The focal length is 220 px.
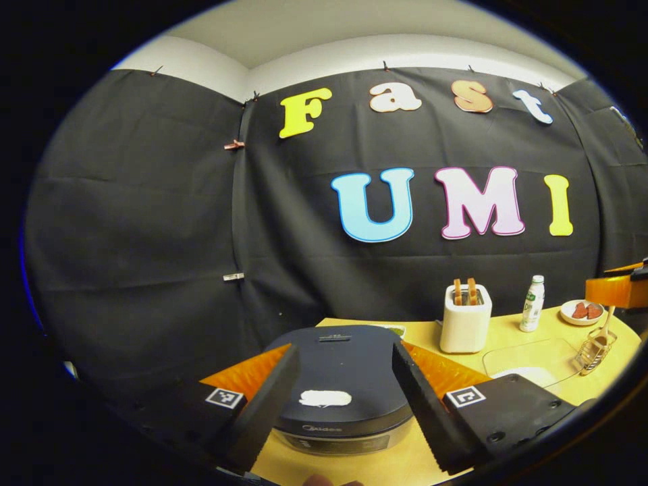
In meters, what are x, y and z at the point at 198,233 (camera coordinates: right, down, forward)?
(-0.531, -0.045, 0.797)

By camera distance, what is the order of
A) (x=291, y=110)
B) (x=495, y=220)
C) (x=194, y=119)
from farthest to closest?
(x=291, y=110)
(x=194, y=119)
(x=495, y=220)

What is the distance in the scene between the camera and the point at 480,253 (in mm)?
651

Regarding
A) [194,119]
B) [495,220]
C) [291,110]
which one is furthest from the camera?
[291,110]

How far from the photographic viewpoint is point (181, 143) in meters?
0.703

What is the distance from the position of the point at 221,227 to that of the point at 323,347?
0.816 metres

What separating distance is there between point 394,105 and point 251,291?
1183 mm

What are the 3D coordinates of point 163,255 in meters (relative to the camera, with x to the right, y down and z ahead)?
(-0.604, 0.049, 0.644)

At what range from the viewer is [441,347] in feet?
1.572

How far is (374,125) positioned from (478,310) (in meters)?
0.881

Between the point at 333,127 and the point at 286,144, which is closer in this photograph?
the point at 333,127

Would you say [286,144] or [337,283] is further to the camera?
[286,144]

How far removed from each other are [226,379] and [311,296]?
0.844 m

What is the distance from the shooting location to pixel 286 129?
931mm

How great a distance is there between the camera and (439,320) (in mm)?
718

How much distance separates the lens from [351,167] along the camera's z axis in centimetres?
83.6

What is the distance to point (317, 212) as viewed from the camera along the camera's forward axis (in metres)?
0.900

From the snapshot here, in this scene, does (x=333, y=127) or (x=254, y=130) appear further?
(x=254, y=130)

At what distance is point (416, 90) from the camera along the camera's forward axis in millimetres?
690

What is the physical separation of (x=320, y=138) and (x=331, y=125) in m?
0.089

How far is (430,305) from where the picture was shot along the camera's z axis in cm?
73.6

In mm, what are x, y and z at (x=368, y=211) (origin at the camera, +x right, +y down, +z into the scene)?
(174, -140, 820)

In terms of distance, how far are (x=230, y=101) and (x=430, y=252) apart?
4.565 feet
